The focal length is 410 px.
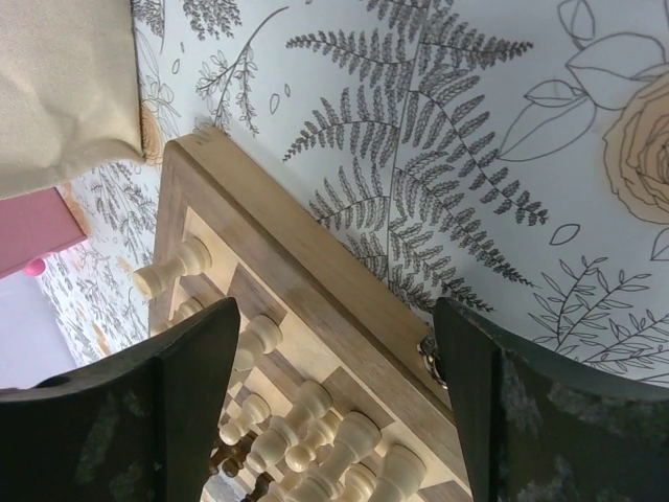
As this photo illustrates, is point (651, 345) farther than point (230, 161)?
No

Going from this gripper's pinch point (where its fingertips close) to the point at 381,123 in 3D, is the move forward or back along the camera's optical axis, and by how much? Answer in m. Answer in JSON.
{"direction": "back", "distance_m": 0.018}

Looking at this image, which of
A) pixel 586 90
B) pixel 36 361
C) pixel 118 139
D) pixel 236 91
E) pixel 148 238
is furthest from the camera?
pixel 36 361

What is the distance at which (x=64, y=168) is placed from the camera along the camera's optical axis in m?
0.205

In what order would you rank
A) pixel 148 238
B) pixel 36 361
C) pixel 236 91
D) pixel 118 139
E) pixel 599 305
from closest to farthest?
pixel 599 305 < pixel 236 91 < pixel 118 139 < pixel 148 238 < pixel 36 361

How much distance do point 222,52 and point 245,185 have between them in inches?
2.04

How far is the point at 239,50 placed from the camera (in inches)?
5.99

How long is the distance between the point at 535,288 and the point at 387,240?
5.3 centimetres

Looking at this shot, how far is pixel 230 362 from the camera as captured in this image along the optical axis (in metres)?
0.137

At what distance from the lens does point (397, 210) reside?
14.3 centimetres

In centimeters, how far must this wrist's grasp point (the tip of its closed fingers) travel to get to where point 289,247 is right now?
2.9

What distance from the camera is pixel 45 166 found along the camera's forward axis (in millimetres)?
200

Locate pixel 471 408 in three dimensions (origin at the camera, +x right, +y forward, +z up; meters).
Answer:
(0.036, 0.109, -0.041)

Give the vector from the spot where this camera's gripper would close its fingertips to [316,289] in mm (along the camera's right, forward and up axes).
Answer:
(-7, 4, 7)

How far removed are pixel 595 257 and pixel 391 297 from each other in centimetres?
7.3

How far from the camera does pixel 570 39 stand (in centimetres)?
9.2

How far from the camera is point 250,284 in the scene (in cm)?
17.9

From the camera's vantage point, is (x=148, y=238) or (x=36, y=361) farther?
(x=36, y=361)

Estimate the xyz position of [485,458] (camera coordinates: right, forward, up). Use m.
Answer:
(0.035, 0.098, -0.049)

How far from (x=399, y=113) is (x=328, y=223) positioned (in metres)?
0.057

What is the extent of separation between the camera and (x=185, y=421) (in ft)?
0.323

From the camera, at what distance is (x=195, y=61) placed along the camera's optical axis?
16.9 centimetres

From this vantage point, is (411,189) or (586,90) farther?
(411,189)

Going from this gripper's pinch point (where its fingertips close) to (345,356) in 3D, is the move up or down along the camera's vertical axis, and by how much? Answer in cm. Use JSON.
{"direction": "down", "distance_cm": 2.0}

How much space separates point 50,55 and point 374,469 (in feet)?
0.753

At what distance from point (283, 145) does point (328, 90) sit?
0.033 meters

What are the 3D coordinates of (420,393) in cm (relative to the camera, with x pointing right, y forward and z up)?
(2.9, 14.5, -4.9)
